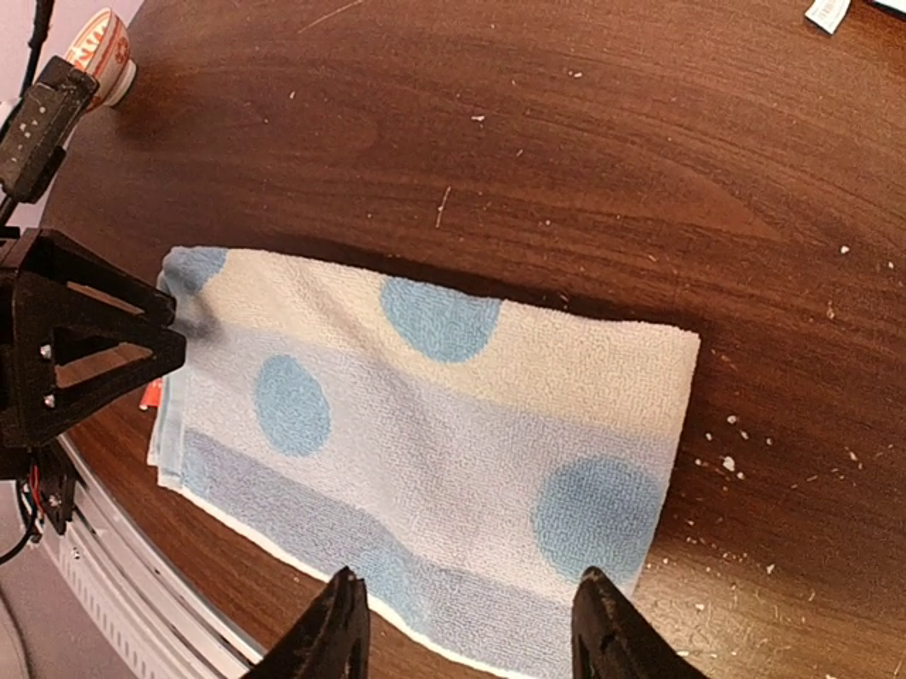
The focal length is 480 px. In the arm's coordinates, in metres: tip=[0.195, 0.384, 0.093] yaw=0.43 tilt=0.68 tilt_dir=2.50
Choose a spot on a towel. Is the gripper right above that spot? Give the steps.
Towel: at (448, 444)
Where the gripper would land: (537, 529)
Offset right in the image ≈ -0.031 m
Offset up in the image ≈ 0.030 m
Image right, in the arm's axes = (cos(yaw), sin(yaw)) = (cos(0.43), sin(0.43)) = (0.909, 0.417)
Image up, in the arm's axes = (-sin(yaw), cos(yaw)) = (-0.417, 0.909)
Move = offset right · image right + offset up · image up = -0.031 · (0.909, 0.417) + 0.030 · (-0.417, 0.909) = (-0.041, 0.014) m
New position = tip + move = (0.195, 0.384) + (-0.041, 0.014) = (0.154, 0.398) m
Distance to move = √((-0.041)² + 0.014²) = 0.043 m
Lined up (within 0.02 m)? 0.043 ≥ 0.02, so no
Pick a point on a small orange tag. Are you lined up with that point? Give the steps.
Small orange tag: at (149, 399)
Where the gripper would land: (537, 529)
Offset right in the image ≈ -0.219 m
Offset up in the image ≈ 0.046 m
Image right, in the arm's axes = (cos(yaw), sin(yaw)) = (cos(0.43), sin(0.43)) = (0.909, 0.417)
Image up, in the arm's axes = (-sin(yaw), cos(yaw)) = (-0.417, 0.909)
Move = offset right · image right + offset up · image up = -0.219 · (0.909, 0.417) + 0.046 · (-0.417, 0.909) = (-0.218, -0.050) m
New position = tip + move = (0.195, 0.384) + (-0.218, -0.050) = (-0.023, 0.334) m
Distance to move = √((-0.218)² + (-0.050)²) = 0.224 m
Lined up (within 0.02 m)? 0.224 ≥ 0.02, so no
